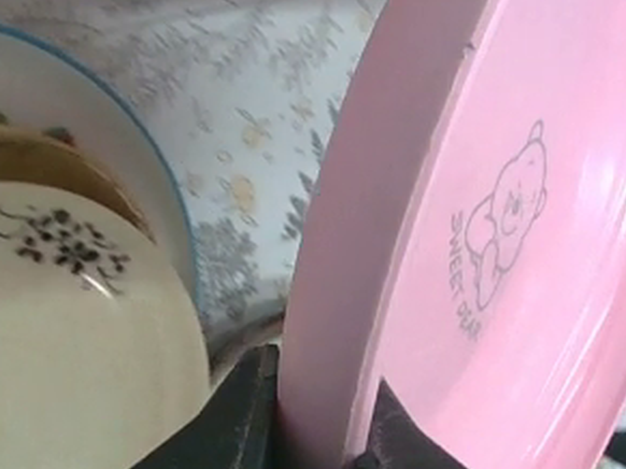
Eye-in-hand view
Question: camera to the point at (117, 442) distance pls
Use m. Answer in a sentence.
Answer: The point at (117, 442) appears at a camera distance of 0.314 m.

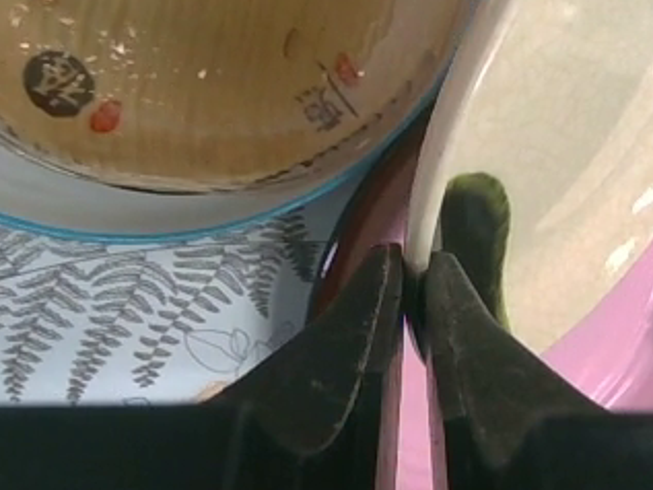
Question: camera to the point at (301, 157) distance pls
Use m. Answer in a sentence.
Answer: The point at (301, 157) appears at a camera distance of 0.233 m.

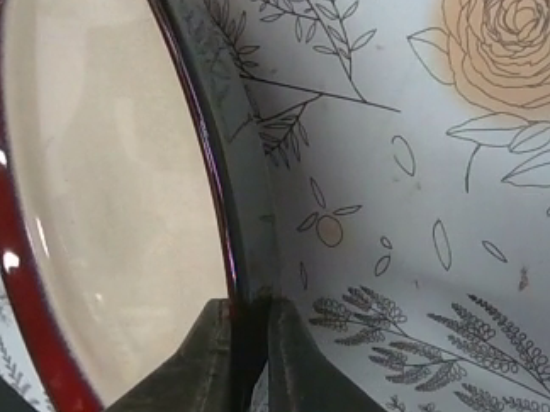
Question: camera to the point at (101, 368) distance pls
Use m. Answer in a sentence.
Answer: The point at (101, 368) appears at a camera distance of 0.259 m.

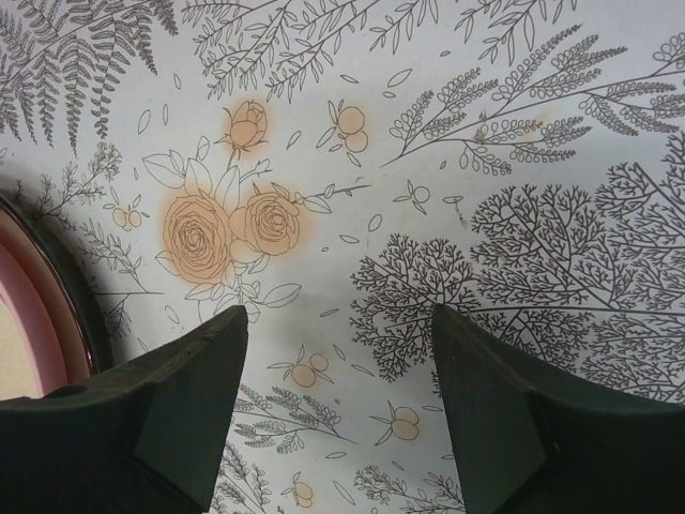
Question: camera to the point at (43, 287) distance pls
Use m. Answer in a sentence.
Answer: The point at (43, 287) appears at a camera distance of 0.200 m.

